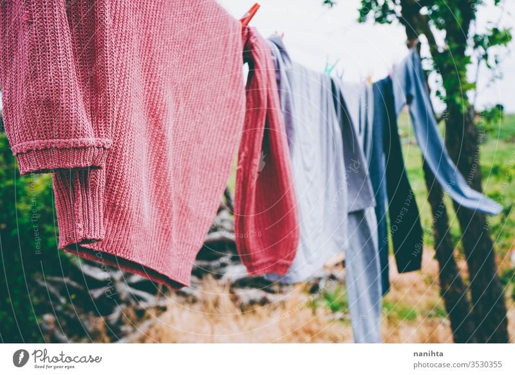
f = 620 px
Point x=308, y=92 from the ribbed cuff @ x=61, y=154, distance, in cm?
Approximately 44.1 cm
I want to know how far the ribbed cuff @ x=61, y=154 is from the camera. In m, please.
Approximately 0.725 m
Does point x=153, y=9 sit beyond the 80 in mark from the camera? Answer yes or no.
No
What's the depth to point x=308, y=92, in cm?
Approximately 101.5 cm
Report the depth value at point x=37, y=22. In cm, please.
Approximately 72.9 cm
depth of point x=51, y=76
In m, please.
Approximately 0.727 m
